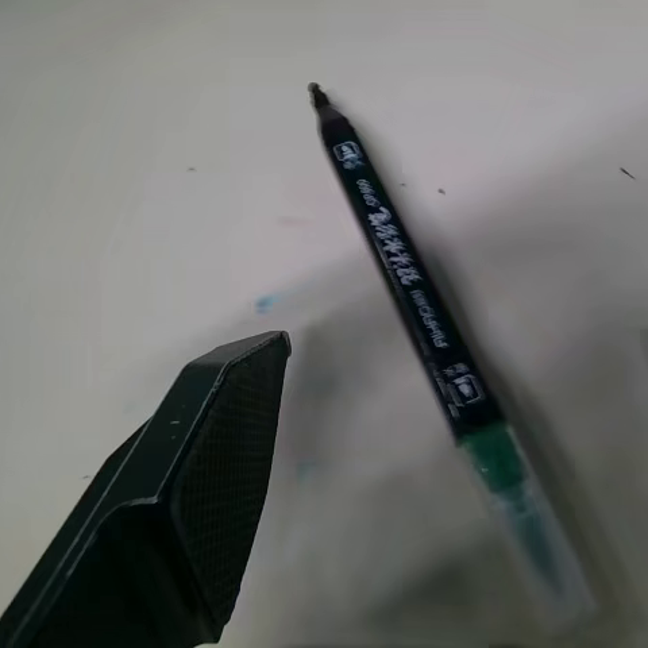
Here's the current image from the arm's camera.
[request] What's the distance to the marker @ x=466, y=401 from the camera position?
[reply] About 10.4 cm.
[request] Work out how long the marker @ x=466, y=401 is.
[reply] Maybe 13.5 cm.
